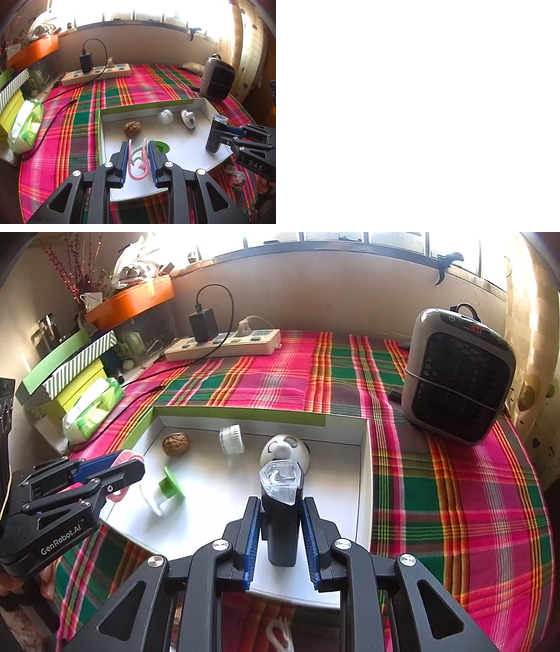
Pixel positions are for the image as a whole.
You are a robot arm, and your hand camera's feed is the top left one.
The camera depth at the spot at column 179, row 96 is 28.1cm.
From the look of it, the walnut seen at column 132, row 128 is 16.5cm from the camera.
The beige wall seen at column 147, row 44 lies at roughly 41.9cm from the camera.
The tablecloth seen at column 141, row 89 appears at a camera distance of 28.6cm.
Of the spot at column 154, row 47 and the spot at column 110, row 58, the one nearer the lens is the spot at column 110, row 58.
The beige wall seen at column 147, row 44 lies at a distance from the tablecloth seen at column 141, row 89 of about 30.0cm.
